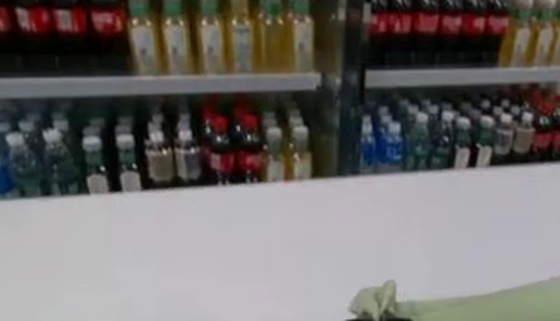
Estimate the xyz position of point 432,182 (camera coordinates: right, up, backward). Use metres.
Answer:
(0.181, -0.025, -0.566)

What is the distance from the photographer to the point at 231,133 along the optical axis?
1308 mm

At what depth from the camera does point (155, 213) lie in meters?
0.50

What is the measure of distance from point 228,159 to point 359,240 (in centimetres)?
86.5

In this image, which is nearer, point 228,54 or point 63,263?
point 63,263

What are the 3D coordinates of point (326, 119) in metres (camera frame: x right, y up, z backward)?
(0.121, 0.101, -1.246)

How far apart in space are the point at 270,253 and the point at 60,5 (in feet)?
2.95

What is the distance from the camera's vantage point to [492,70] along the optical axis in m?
1.31

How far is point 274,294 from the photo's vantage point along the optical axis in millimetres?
391

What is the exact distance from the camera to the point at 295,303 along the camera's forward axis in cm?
38.2

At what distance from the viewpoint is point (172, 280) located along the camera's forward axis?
1.340 ft

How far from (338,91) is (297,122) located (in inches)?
8.34

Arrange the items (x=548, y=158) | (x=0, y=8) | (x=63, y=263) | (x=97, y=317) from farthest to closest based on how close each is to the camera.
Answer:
(x=548, y=158)
(x=0, y=8)
(x=63, y=263)
(x=97, y=317)

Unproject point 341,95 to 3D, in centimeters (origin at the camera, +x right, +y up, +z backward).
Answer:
(15.0, 15.3, -118.4)

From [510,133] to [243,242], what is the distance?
1.19 metres

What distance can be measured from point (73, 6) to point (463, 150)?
1042mm

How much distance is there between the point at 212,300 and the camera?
1.266 ft

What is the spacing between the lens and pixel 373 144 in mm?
1346

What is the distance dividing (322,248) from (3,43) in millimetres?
968

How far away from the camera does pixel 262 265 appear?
42.7 cm

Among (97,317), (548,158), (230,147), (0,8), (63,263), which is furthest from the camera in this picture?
(548,158)

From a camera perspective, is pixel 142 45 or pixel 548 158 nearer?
pixel 142 45

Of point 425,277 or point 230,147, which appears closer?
point 425,277
